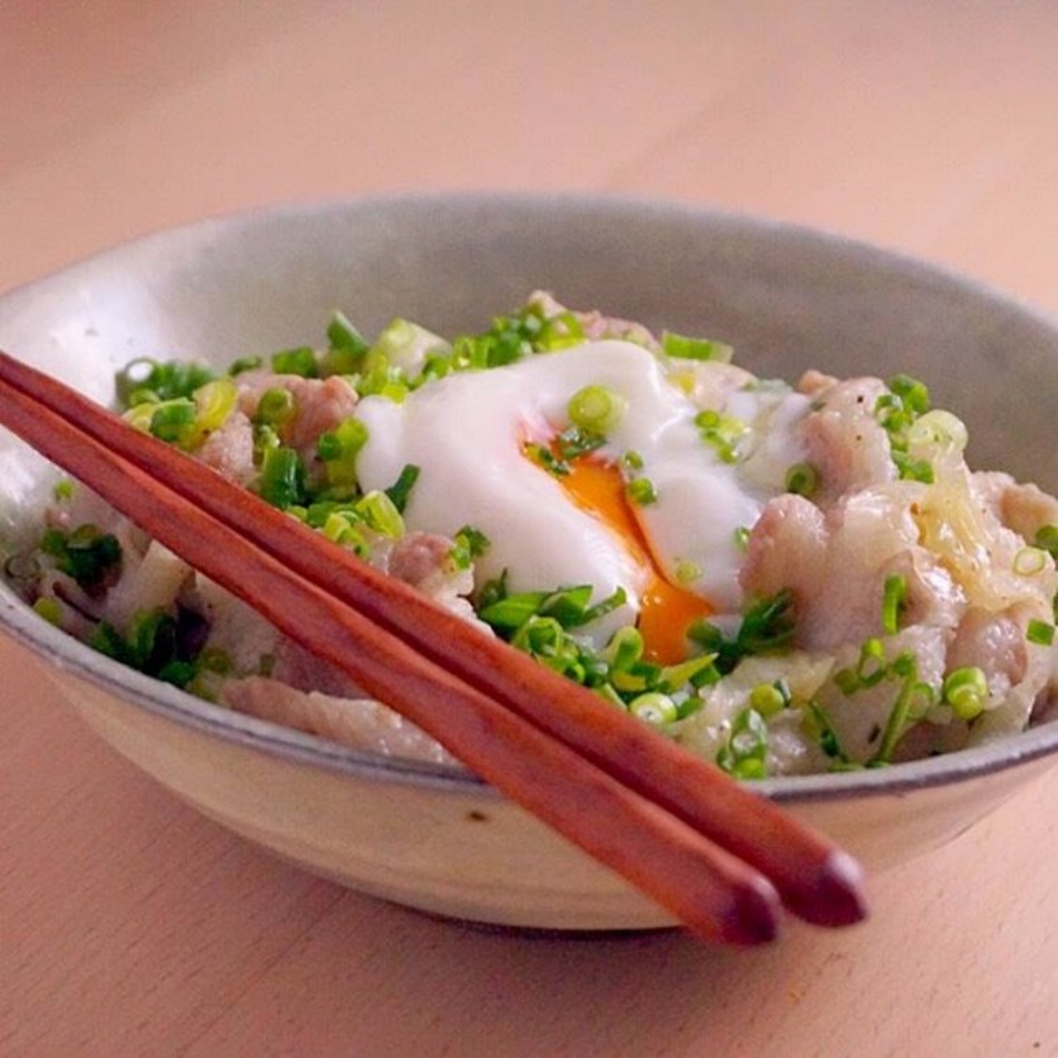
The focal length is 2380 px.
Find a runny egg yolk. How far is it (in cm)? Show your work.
Position in the image: (629, 528)
Opposite edges: (582, 457), (686, 655)
Span in the image = √((686 - 582)² + (655 - 457)²) = 224 px
Actual span ≈ 3.1 cm
Distance from the camera = focal length × actual span / span in the image = 2380 × 3.1 / 224 = 32.9 cm
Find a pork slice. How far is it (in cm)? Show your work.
Position in the image: (847, 438)
Opposite edges: (843, 495), (848, 379)
Span in the image = √((848 - 843)² + (495 - 379)²) = 116 px
Actual span ≈ 1.7 cm
Distance from the camera = focal length × actual span / span in the image = 2380 × 1.7 / 116 = 34.9 cm
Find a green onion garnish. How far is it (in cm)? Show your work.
Position in the image: (695, 347)
Opposite edges: (662, 343), (731, 354)
Span in the image = √((731 - 662)² + (354 - 343)²) = 70 px
Actual span ≈ 1.1 cm
Distance from the camera = focal length × actual span / span in the image = 2380 × 1.1 / 70 = 37.4 cm
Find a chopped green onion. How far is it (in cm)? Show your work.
Position in the image: (905, 705)
Opposite edges: (886, 762), (916, 657)
Span in the image = √((916 - 886)² + (762 - 657)²) = 109 px
Actual span ≈ 1.4 cm
Distance from the camera = focal length × actual span / span in the image = 2380 × 1.4 / 109 = 30.6 cm
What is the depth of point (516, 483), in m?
0.33
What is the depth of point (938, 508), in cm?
32.6
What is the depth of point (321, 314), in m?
0.41
